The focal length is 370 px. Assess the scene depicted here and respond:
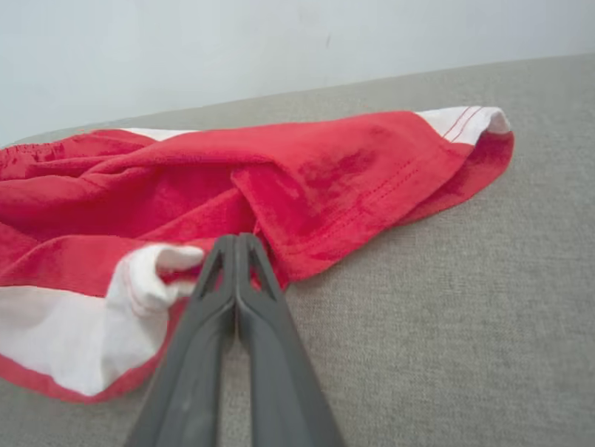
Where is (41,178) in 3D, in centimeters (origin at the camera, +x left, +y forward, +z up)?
(15.4, 19.9, 2.8)

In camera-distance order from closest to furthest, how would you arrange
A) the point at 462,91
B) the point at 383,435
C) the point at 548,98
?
the point at 383,435 < the point at 548,98 < the point at 462,91

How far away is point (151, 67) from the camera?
1.987 ft

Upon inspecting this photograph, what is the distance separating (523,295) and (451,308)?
2.9cm

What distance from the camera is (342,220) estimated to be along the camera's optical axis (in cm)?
17.8

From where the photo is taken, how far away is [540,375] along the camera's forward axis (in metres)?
0.14

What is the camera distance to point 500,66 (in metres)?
0.34

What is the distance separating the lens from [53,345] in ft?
0.49

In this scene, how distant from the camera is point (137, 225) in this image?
210 millimetres

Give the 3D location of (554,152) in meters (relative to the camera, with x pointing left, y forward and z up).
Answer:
(-0.143, 0.220, 0.040)

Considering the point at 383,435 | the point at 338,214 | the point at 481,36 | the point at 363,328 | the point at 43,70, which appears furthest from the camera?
the point at 43,70

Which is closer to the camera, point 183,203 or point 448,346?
point 448,346

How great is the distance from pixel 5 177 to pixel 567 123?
365 millimetres

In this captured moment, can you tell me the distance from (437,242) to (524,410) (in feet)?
0.26

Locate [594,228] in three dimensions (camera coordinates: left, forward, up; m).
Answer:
(-0.132, 0.175, -0.002)

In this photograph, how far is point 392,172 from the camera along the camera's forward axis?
18.3 cm

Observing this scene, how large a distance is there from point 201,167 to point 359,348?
0.12 m

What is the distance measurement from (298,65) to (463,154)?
0.43m

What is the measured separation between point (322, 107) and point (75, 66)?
551 millimetres

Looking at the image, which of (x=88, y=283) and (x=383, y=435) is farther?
(x=88, y=283)

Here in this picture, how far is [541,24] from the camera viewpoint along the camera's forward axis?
18.74 inches

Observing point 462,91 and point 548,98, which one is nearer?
point 548,98

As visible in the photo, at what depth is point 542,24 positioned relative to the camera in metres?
0.47
